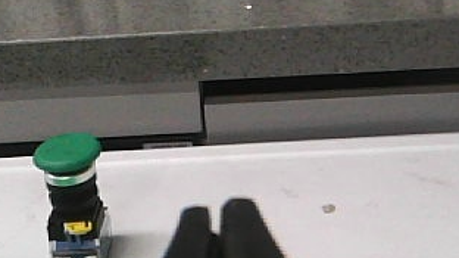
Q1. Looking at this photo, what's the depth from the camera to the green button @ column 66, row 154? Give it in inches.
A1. 16.2 in

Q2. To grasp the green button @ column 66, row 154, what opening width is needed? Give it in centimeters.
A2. 3.8 cm

